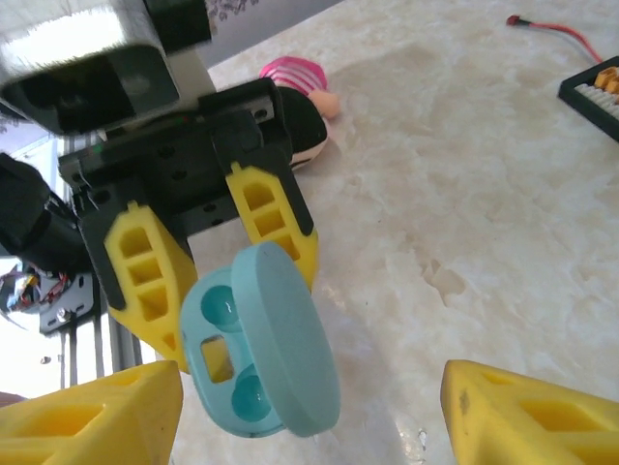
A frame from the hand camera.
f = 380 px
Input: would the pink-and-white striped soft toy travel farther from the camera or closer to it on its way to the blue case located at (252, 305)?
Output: closer
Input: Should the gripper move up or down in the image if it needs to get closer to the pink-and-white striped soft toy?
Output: up
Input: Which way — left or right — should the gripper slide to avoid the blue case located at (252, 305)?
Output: right
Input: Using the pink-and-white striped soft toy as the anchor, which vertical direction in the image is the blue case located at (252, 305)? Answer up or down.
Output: down
